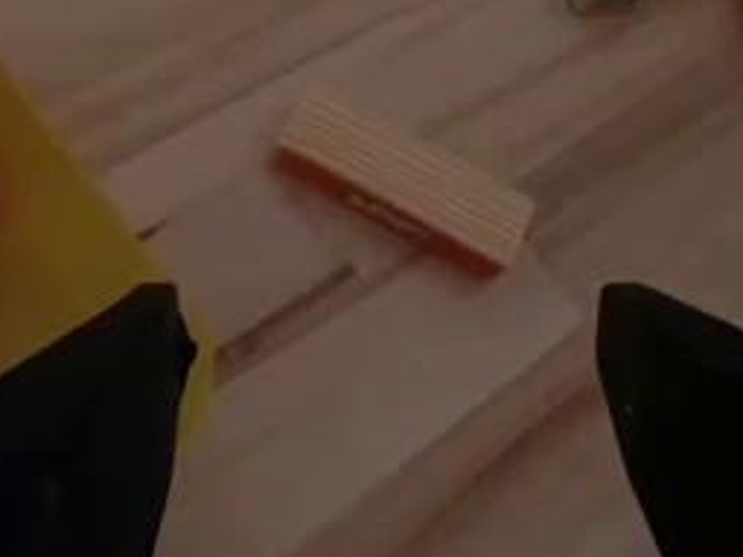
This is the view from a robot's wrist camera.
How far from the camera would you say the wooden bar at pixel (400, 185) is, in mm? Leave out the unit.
272
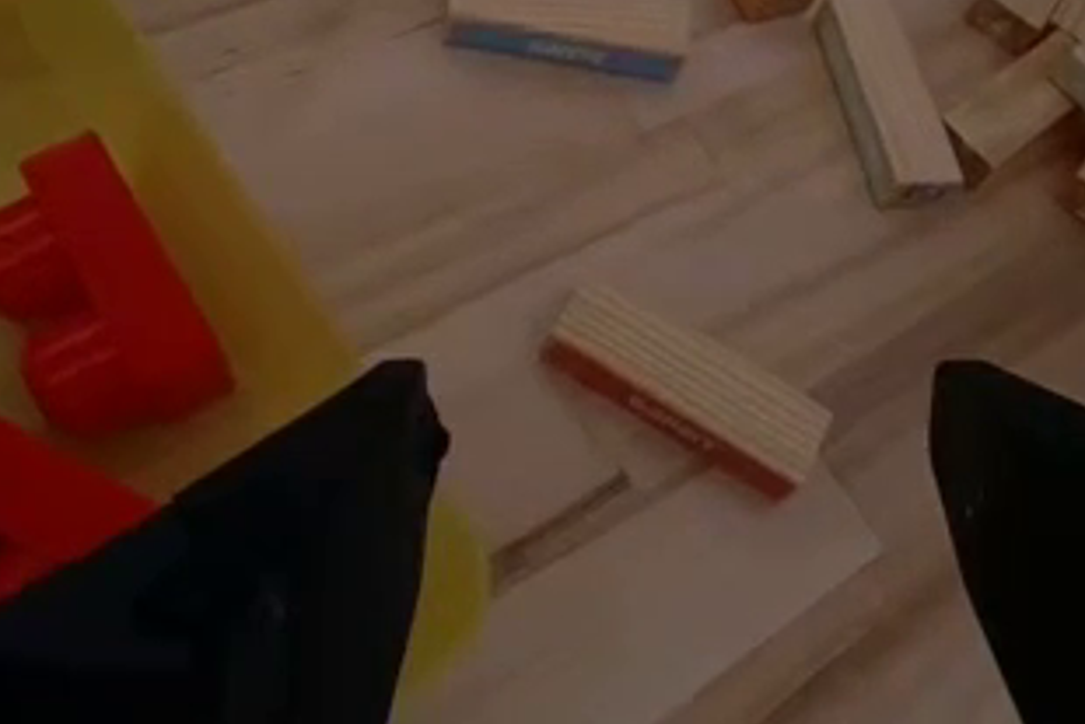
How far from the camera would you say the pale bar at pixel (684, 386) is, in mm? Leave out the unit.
295
